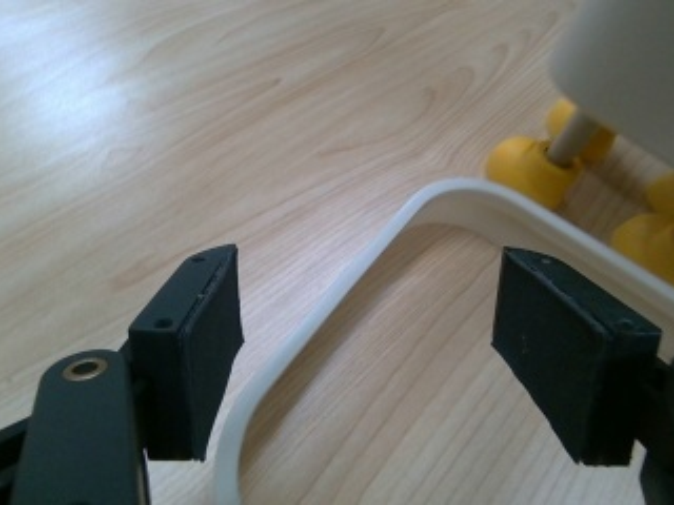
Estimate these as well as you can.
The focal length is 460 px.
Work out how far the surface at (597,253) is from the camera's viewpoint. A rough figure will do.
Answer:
19 cm.
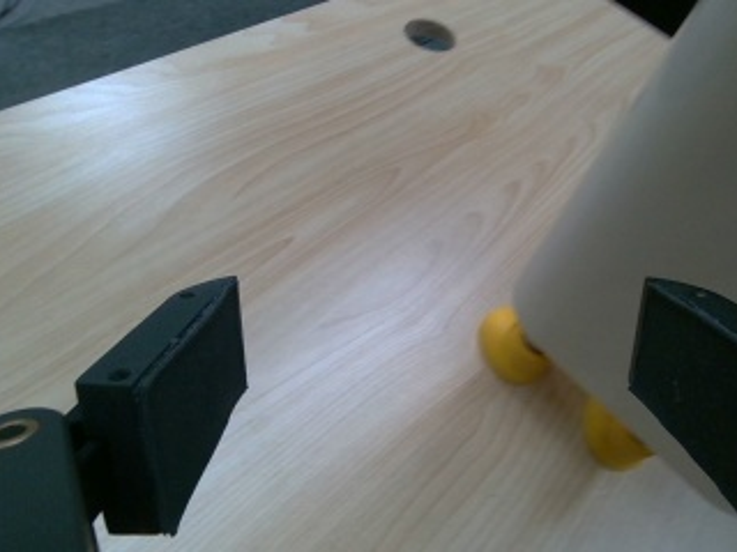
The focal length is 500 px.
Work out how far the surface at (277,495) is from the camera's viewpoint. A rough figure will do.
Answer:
23 cm.
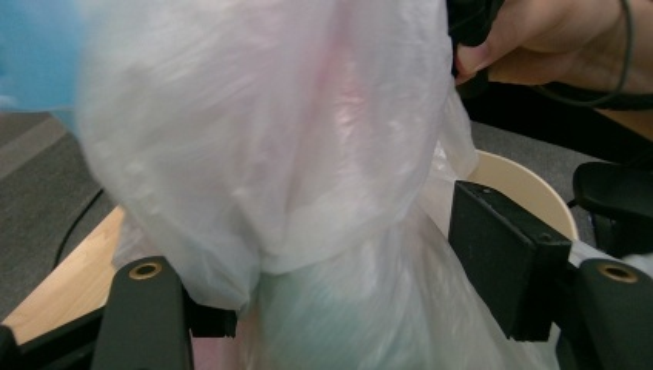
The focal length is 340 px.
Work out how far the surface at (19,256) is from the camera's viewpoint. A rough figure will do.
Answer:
113 cm.
